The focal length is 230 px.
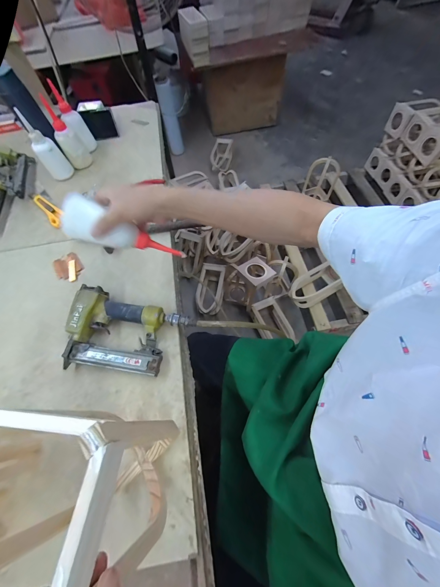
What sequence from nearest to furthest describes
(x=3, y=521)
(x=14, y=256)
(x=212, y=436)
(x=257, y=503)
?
1. (x=3, y=521)
2. (x=257, y=503)
3. (x=14, y=256)
4. (x=212, y=436)

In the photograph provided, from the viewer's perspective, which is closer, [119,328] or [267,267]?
[119,328]

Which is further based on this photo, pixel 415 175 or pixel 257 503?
pixel 415 175

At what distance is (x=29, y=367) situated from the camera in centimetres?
42.8

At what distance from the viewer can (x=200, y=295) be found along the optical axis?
3.705 feet

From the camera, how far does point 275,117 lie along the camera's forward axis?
6.078ft

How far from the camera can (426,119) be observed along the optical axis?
1084mm

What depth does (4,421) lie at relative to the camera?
15.9cm

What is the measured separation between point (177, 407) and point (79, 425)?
0.253 m

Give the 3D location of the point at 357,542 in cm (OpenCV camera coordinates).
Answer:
(14.6, 26.5, 24.0)

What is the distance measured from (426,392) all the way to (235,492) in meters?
0.506

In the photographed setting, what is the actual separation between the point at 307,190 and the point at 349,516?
1.467 m

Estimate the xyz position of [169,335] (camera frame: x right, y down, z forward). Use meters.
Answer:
(-0.098, 0.082, 0.436)

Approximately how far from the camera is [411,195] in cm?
119.4

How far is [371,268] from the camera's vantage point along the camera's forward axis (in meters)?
0.227

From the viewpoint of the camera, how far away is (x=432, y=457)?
17.1cm

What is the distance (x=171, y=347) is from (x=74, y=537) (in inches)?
11.88

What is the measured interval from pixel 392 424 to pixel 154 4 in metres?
2.433

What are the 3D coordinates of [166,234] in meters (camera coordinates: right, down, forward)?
(-0.128, -0.142, 0.545)

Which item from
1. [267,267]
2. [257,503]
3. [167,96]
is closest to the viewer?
[257,503]

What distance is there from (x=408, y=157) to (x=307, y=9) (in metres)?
1.467

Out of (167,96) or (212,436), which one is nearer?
(212,436)

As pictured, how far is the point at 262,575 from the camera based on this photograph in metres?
0.403
